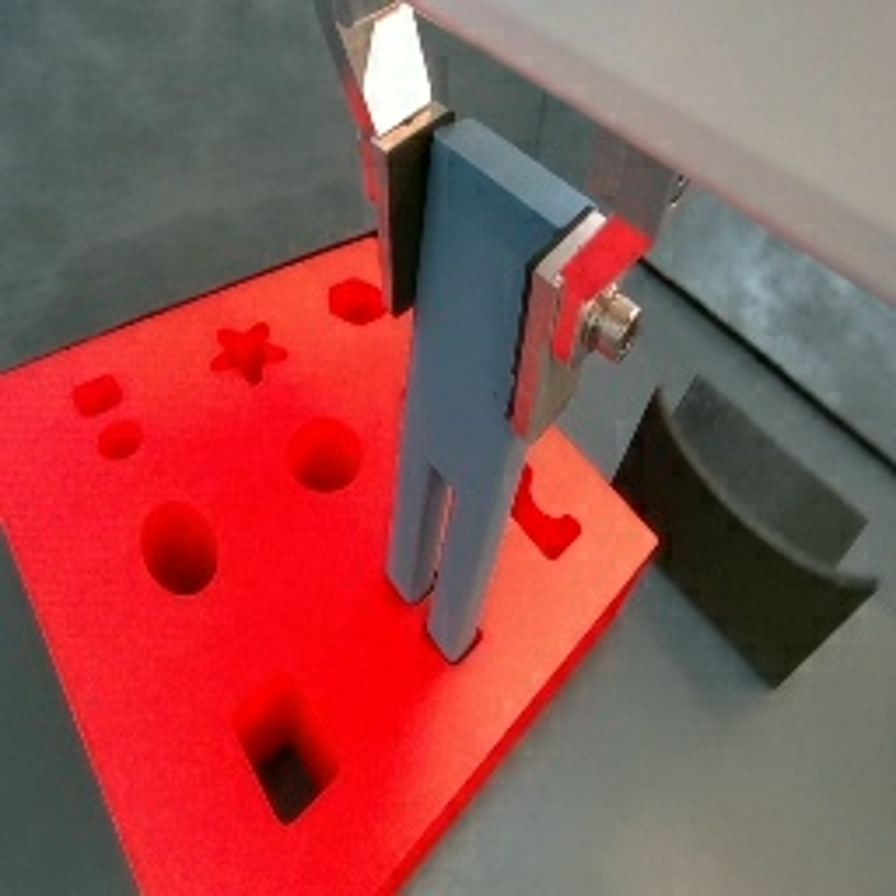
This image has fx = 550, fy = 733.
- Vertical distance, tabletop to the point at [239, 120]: 6.7 cm
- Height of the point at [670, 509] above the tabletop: 3.1 cm
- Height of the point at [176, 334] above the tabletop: 5.0 cm
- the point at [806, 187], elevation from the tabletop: 21.4 cm
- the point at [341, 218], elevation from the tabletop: 1.7 cm
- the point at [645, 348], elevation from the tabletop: 0.0 cm
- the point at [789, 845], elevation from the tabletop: 0.0 cm
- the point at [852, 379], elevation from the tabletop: 2.2 cm
